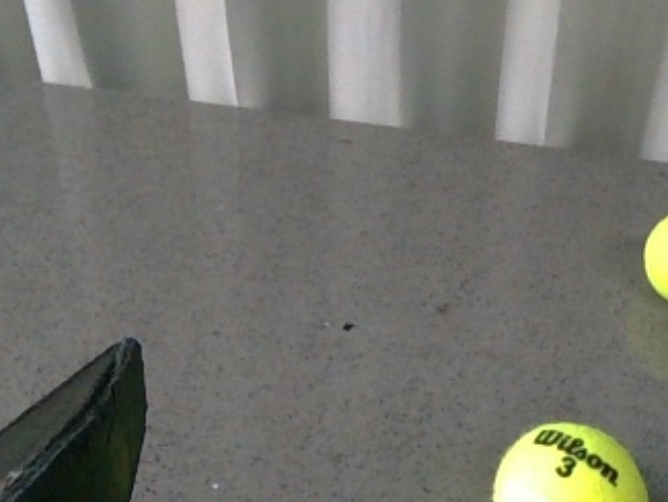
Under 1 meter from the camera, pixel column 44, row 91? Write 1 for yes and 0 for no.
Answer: 1
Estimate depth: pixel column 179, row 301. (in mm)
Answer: Roughly 549 millimeters from the viewpoint.
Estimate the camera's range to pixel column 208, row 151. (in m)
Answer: Its depth is about 0.725 meters.
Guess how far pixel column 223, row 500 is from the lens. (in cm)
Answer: Around 41.9 centimeters.
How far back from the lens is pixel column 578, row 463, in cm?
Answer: About 36.0 centimeters from the camera.
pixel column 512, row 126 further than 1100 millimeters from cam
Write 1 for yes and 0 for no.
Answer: 0
